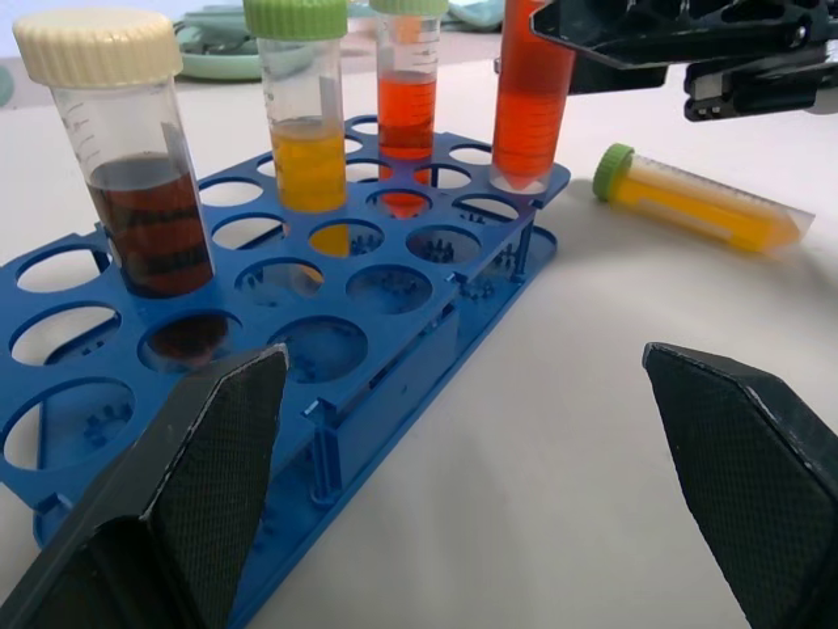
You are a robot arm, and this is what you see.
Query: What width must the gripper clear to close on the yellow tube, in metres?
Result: 0.032
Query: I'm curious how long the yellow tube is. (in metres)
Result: 0.114
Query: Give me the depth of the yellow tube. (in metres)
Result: 0.293
